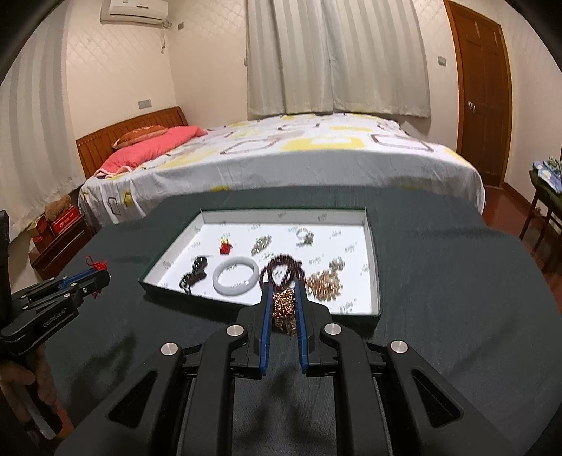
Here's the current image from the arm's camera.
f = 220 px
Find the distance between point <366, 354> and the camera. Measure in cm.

6.0

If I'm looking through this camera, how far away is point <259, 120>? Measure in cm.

179.2

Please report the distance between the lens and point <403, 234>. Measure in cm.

33.2

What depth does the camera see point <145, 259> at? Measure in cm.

36.9

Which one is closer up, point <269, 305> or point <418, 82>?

point <269, 305>

